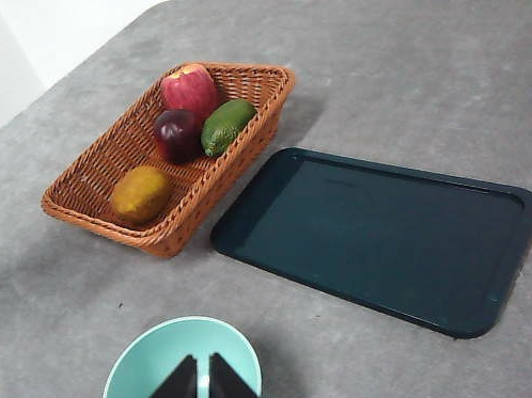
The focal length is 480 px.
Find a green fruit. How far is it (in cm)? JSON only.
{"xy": [225, 126], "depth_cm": 53.4}
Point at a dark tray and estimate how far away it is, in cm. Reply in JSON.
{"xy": [373, 238], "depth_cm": 44.2}
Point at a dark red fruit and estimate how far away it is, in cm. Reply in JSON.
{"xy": [176, 132], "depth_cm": 55.2}
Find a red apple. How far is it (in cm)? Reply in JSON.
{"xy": [189, 90], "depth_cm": 58.2}
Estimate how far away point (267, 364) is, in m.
0.396
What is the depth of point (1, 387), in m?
0.462
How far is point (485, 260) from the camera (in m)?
0.394
